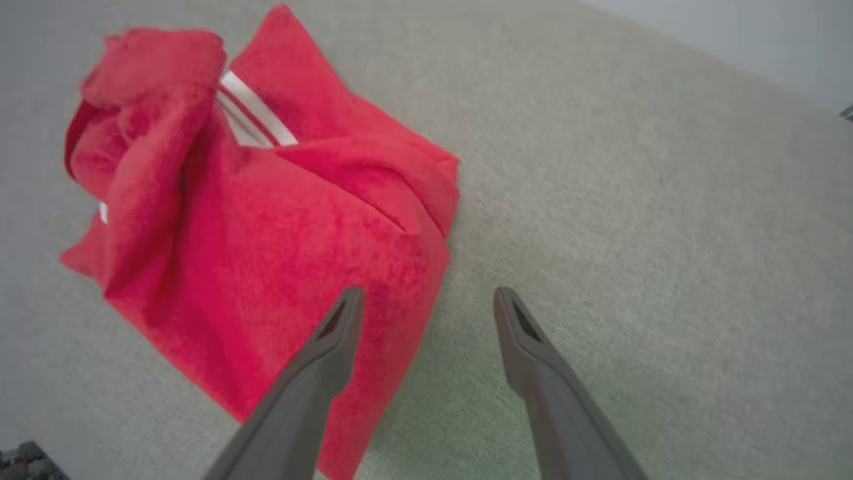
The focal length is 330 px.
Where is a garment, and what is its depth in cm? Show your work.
Position in the image: (276, 197)
Opposite edges: (96, 67), (415, 351)
Size in the image = sqrt((415 - 96)^2 + (351 - 67)^2) = 427 px
Physical size ≈ 17.8 cm
Depth = focal length * physical size / size in the image = 330 * 17.8 / 427 = 13.8 cm
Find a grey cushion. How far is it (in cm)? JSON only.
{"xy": [656, 175], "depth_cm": 19.8}
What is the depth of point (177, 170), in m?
0.128
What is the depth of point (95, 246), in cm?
15.7
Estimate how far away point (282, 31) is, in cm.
18.9
